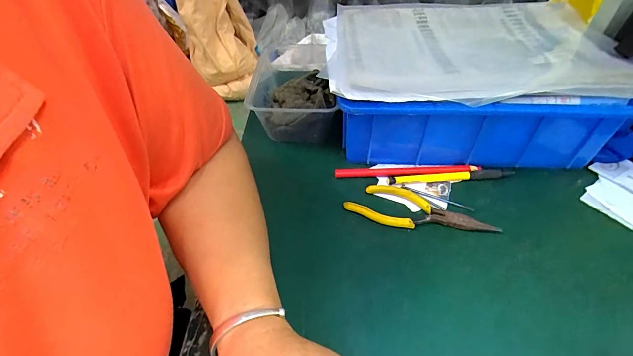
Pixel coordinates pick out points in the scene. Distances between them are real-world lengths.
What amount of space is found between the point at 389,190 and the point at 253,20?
6.681 ft

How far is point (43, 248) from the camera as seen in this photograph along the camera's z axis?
0.443 ft

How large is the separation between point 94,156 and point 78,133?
0.040 feet

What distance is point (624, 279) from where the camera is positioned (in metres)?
0.28

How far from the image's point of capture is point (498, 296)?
270 millimetres

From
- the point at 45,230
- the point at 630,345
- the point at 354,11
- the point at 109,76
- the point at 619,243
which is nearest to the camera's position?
the point at 45,230

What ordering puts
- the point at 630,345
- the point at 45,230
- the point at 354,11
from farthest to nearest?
the point at 354,11
the point at 630,345
the point at 45,230

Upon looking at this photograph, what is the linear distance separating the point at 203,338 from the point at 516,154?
35.5 centimetres

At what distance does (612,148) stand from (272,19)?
6.939ft

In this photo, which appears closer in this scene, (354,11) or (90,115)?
(90,115)

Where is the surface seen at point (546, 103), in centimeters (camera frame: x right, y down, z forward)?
(22.2, -7.2, 31.2)

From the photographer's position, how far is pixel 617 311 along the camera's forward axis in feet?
0.85

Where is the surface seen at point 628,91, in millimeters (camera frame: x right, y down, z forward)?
(291, -80, 301)

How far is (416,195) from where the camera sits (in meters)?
0.33

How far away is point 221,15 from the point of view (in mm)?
1757

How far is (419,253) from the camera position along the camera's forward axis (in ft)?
0.97

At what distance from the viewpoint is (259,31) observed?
2114 millimetres

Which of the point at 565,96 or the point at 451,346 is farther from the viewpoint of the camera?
the point at 565,96

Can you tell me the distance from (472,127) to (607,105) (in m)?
0.12

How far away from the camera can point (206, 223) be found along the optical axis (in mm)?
240

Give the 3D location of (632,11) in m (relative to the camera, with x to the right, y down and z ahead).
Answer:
(0.329, -0.174, 0.337)

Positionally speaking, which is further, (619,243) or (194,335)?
(619,243)

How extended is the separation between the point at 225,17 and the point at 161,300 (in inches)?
76.46
